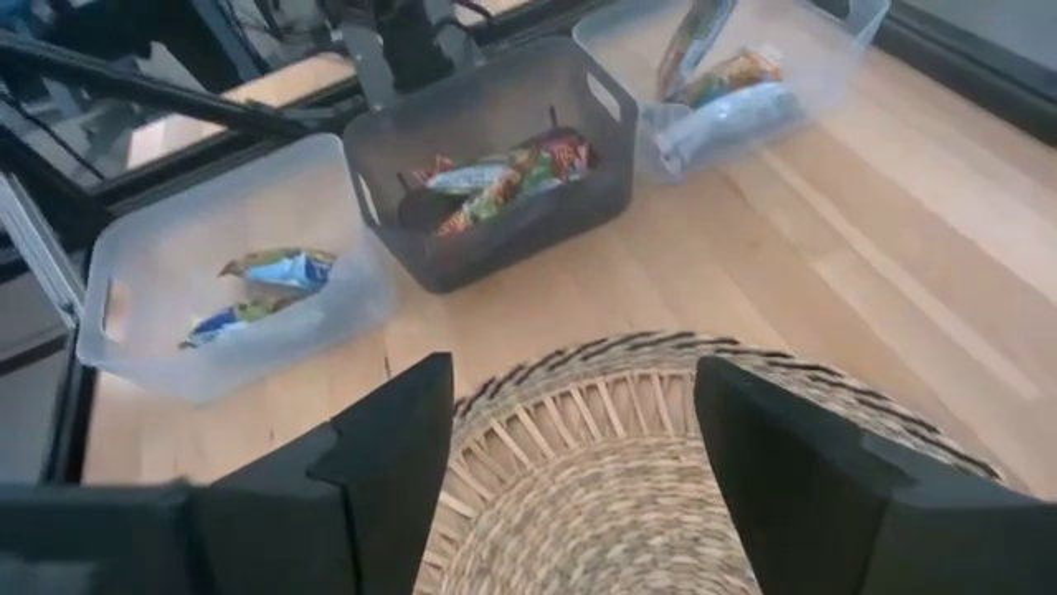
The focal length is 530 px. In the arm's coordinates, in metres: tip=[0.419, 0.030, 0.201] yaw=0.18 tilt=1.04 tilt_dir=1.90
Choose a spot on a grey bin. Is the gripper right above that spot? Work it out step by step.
Grey bin: at (488, 166)
Spot straight below the gripper: (641, 564)
Gap right in the picture ≈ -0.073 m
Gap up in the picture ≈ 0.247 m
Picture right, in the arm's axes = (cos(yaw), sin(yaw)) = (cos(0.18), sin(0.18)) = (0.984, 0.179)
Picture up, in the arm's axes = (-sin(yaw), cos(yaw)) = (-0.179, 0.984)
Move = gap right × picture right + gap up × picture up = -0.073 × (0.984, 0.179) + 0.247 × (-0.179, 0.984) = (-0.116, 0.230) m
Target = tip + move = (0.419, 0.030) + (-0.116, 0.230) = (0.303, 0.260) m
Distance to move = √((-0.116)² + 0.230²) = 0.258 m
Lined up (within 0.02 m)? 0.258 ≥ 0.02, so no
